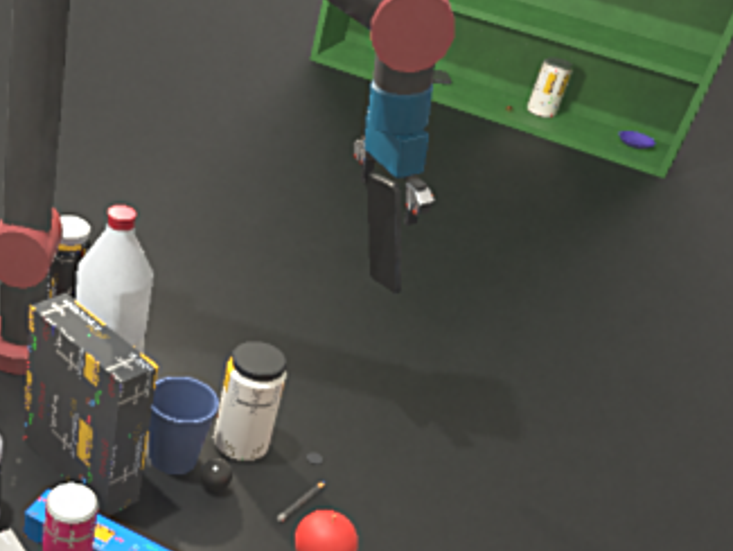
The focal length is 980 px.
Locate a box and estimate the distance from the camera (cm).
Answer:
[89,403], 105.0 cm

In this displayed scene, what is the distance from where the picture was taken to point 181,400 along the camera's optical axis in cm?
121.7

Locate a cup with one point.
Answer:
(179, 436)

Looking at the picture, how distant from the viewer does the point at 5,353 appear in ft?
4.13

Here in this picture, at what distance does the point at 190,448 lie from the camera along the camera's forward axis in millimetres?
1170

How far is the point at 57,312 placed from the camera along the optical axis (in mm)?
1074

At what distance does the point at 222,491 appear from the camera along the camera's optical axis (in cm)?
119.1

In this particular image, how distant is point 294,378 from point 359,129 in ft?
3.13

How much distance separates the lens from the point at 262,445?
4.083 feet

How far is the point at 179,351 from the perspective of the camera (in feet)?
4.64

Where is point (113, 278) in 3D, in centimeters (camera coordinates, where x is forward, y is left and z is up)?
(109.0, 28.4, -0.2)

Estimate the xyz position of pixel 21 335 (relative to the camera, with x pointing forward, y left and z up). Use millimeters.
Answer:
(1268, 462, -77)

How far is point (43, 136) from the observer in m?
1.13
